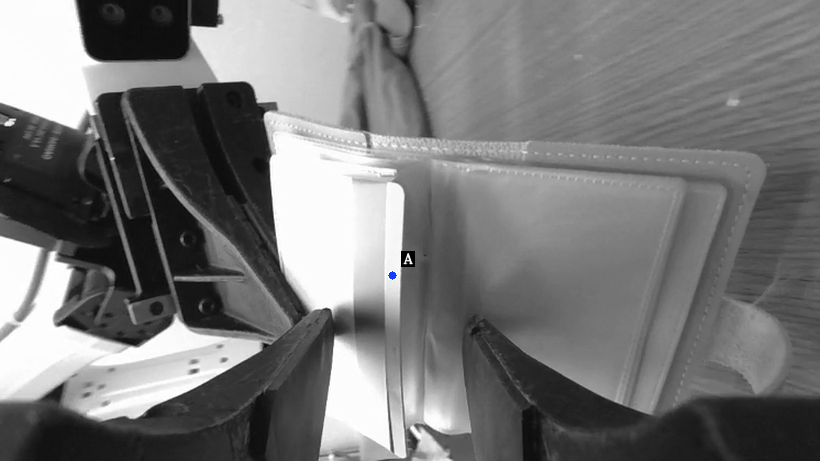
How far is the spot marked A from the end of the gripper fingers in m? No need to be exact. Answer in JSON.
{"result_m": 0.03}
